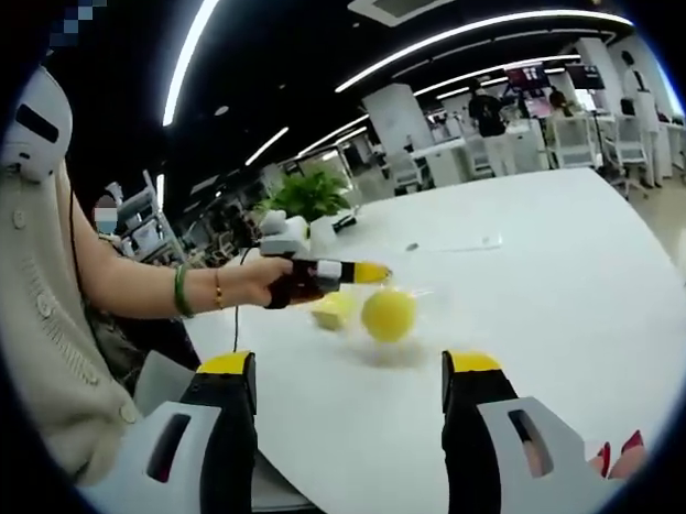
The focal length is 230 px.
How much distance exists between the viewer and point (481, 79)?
388.2 centimetres

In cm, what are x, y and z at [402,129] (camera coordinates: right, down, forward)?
(147.0, -318.0, 504.8)

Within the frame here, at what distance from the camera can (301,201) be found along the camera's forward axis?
2.834ft

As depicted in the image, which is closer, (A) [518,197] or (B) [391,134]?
(A) [518,197]

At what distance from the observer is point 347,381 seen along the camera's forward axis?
332 mm

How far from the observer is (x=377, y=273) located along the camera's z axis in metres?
0.328

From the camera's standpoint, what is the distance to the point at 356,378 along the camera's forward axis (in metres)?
0.331

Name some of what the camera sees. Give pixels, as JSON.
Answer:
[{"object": "hanging screen", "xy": [530, 75]}]

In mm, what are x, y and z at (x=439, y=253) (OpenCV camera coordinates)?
(240, -8, 543)

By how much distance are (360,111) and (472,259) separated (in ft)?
19.377

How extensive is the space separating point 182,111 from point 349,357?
378.1cm

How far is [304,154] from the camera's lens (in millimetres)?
5715

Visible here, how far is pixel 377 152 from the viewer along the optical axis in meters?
5.453

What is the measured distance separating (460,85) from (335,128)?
361.5 cm

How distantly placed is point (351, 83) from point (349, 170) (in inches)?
93.54

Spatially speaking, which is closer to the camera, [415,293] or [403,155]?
[415,293]

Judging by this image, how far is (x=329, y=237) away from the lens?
974 millimetres

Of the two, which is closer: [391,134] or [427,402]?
[427,402]
